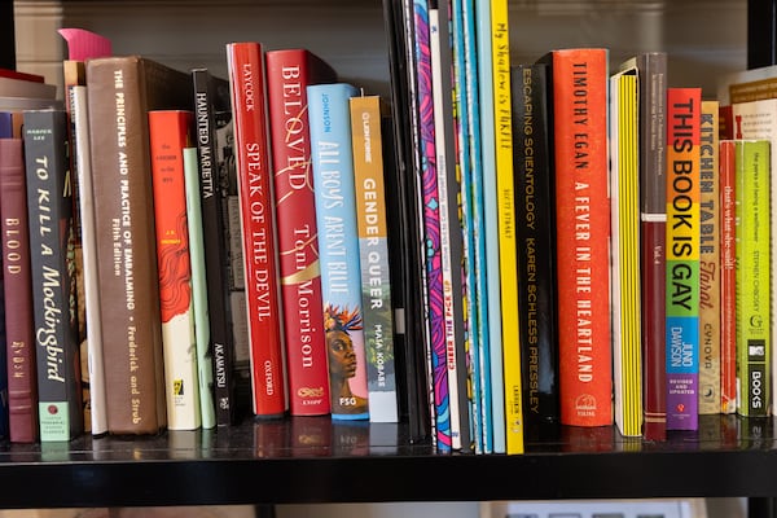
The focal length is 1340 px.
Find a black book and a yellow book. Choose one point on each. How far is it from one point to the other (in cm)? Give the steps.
Black book: pixel (536, 242), depth ≈ 87.2 cm
Yellow book: pixel (626, 253), depth ≈ 85.1 cm
Difference in the image plane ≈ 5.5 cm
Depth difference = 87.2 − 85.1 = 2.1 cm
Distance = √(difference in the image plane² + depth difference²) = √(5.5² + 2.1²) = 5.9 cm
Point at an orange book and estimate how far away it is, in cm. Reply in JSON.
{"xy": [583, 235], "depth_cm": 86.3}
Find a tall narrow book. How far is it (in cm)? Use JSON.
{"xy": [652, 235], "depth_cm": 84.9}
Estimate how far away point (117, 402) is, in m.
0.880
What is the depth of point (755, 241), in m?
0.890
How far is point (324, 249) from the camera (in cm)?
89.5
